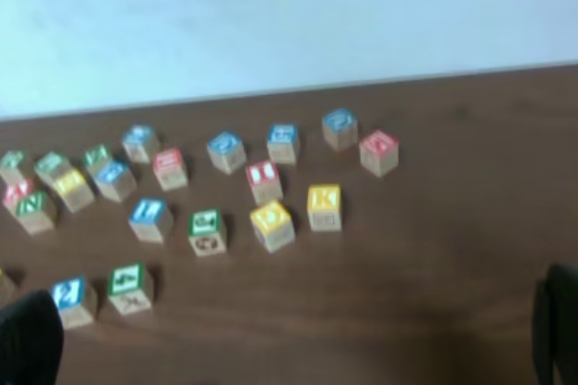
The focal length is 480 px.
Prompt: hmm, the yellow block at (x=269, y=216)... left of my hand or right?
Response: Left

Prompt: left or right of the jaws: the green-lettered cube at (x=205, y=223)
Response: Left

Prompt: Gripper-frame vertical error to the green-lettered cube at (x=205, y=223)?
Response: Down by 0.183 m

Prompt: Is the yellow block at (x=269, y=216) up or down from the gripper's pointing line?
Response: Down

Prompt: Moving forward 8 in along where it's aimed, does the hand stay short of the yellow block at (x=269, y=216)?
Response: Yes

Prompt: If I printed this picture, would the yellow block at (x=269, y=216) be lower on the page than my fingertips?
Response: No

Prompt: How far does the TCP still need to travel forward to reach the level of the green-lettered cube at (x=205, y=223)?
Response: 0.309 m

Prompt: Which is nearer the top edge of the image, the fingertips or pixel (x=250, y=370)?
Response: The fingertips

